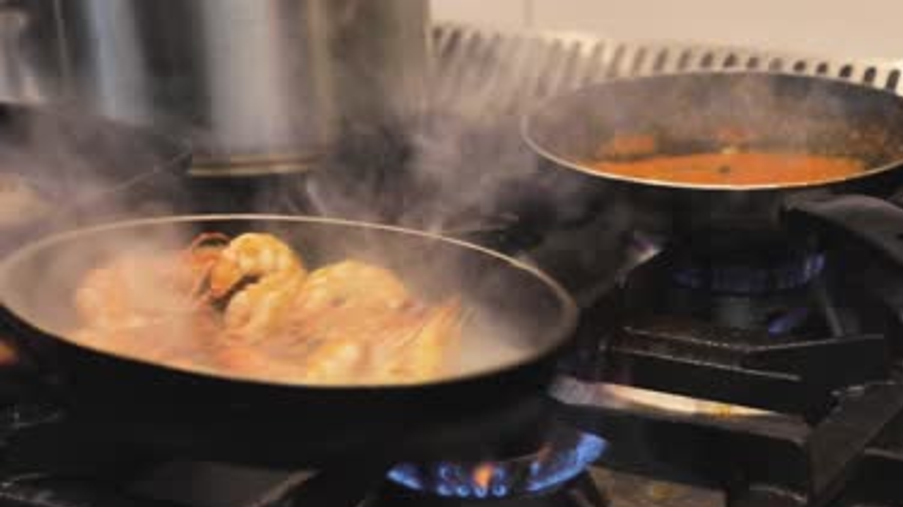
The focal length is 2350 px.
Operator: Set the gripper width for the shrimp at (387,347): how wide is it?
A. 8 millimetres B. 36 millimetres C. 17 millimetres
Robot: B
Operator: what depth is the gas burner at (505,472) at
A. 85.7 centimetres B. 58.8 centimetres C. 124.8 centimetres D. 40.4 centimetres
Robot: C
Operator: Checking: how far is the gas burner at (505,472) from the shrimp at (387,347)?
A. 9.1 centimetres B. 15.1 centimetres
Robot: A
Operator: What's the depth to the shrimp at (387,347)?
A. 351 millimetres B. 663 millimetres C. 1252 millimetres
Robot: C
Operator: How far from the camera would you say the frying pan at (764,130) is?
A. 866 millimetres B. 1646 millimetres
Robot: B
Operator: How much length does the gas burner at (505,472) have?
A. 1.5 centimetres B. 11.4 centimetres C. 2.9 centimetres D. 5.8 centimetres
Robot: B
